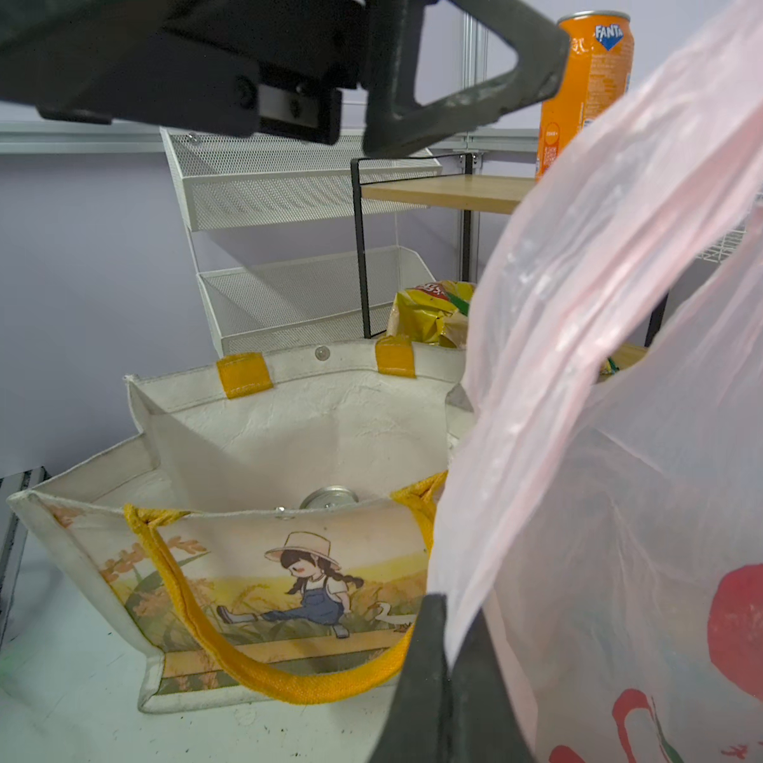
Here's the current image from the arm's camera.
Distance of the bag @ <293, 578> from the gripper fingertips in inches? Return JSON. Answer: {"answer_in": 10.4}
